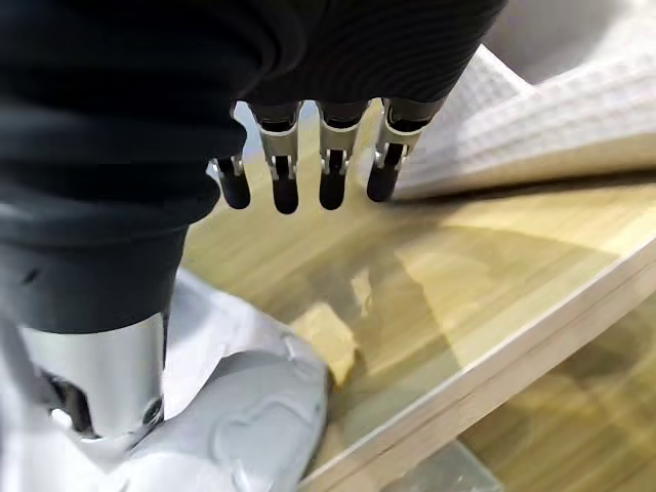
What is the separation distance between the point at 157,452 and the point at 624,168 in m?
0.186

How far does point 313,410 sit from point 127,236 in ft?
0.231

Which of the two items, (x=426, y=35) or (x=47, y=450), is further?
(x=47, y=450)

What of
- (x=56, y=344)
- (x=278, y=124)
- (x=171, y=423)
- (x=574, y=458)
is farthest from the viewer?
(x=574, y=458)

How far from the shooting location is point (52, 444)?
107mm

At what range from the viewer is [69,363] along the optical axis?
62 mm

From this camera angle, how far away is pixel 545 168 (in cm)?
14.4

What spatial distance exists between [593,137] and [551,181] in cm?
3.2

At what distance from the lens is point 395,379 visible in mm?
109

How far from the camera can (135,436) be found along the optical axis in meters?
0.078

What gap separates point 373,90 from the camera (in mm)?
78

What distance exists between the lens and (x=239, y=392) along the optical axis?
0.091m

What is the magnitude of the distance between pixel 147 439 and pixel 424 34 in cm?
10.8

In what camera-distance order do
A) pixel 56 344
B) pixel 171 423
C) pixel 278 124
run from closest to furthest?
pixel 56 344
pixel 171 423
pixel 278 124

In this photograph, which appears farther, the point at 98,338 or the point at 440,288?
the point at 440,288

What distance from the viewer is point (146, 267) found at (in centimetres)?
5.9

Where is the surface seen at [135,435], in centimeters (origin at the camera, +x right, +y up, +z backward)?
(-4.2, -4.1, -7.7)

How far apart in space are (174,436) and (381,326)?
86 mm

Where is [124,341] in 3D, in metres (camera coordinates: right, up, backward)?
(-0.037, -0.016, -0.065)

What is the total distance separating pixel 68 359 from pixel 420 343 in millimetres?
103

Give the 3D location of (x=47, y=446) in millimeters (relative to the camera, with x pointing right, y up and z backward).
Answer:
(-88, -61, -107)

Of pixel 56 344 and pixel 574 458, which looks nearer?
pixel 56 344

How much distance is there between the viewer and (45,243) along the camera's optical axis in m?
0.049
